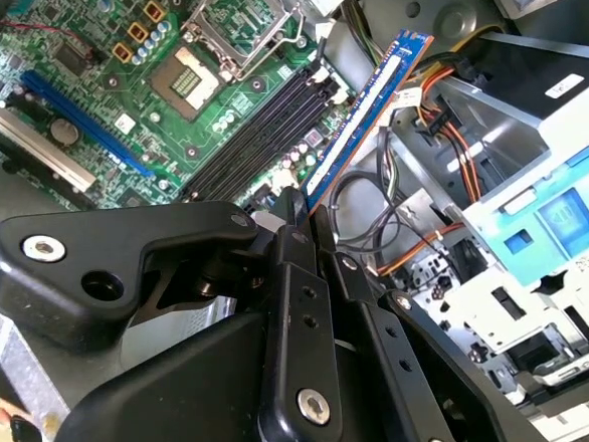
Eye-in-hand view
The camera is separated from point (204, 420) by 5.9 centimeters.
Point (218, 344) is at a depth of 7.4 centimeters.
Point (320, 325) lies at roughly 8.3 centimeters from the camera.
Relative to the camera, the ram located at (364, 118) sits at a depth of 14.8 centimeters.
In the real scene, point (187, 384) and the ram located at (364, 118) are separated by 11.5 centimeters, point to point.
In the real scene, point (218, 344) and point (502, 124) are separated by 20.4 centimeters, point to point.
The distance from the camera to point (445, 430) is 7.0 centimeters.
